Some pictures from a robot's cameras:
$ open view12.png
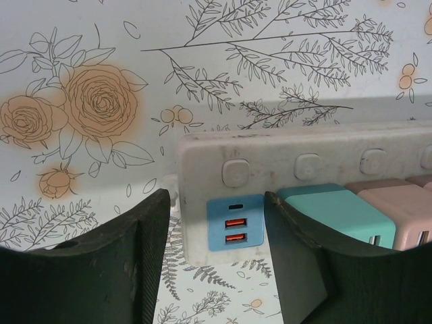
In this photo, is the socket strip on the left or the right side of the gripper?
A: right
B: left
A

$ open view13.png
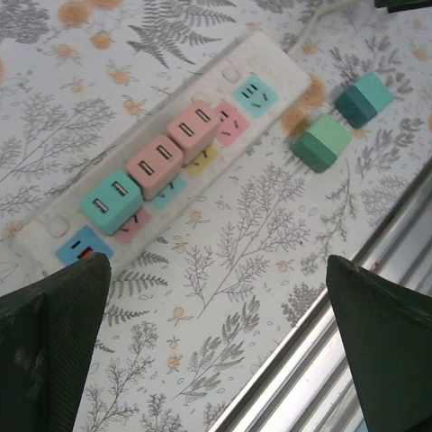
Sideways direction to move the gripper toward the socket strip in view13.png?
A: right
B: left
B

